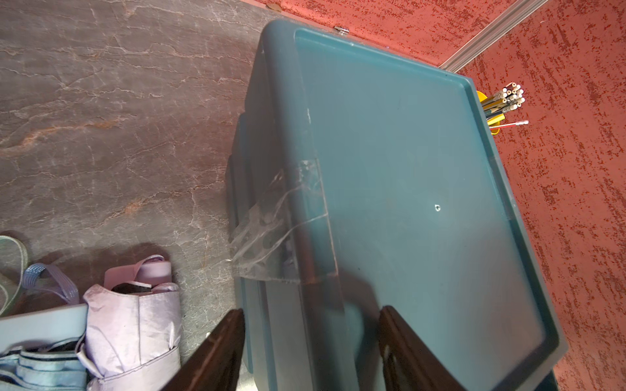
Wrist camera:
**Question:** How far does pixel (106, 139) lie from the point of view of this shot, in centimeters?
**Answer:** 25.6 centimeters

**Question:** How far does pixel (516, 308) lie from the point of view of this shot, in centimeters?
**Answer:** 14.5 centimeters

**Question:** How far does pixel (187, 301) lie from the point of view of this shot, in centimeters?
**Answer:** 25.0 centimeters

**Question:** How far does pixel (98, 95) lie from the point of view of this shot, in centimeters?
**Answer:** 26.4 centimeters

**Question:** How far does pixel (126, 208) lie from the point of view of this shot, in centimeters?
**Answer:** 24.8 centimeters

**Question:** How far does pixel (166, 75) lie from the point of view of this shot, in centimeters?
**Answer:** 30.5 centimeters

